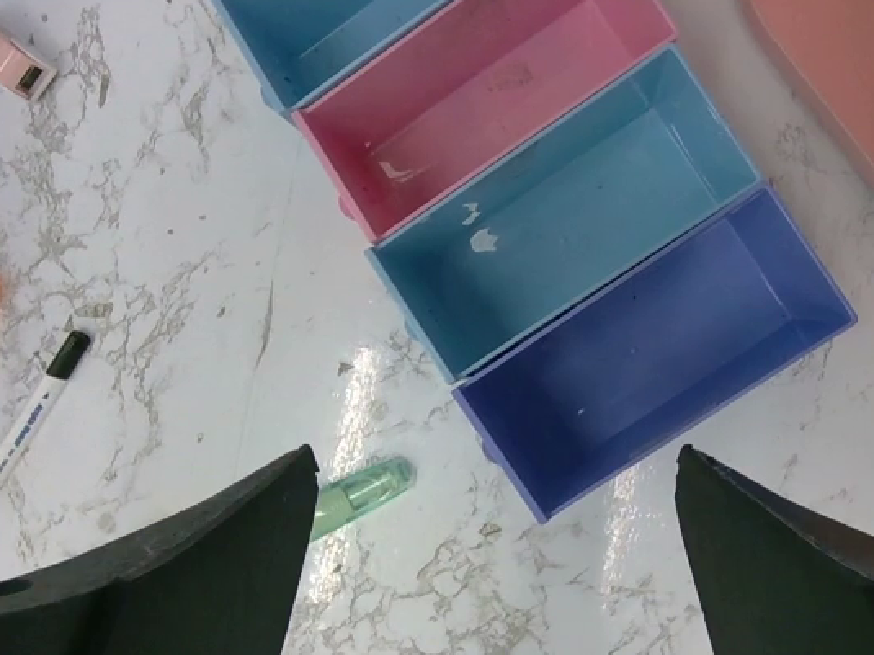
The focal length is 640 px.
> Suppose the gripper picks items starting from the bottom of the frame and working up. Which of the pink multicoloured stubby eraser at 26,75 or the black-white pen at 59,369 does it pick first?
the black-white pen
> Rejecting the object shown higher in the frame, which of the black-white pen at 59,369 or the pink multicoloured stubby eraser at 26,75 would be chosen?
the black-white pen
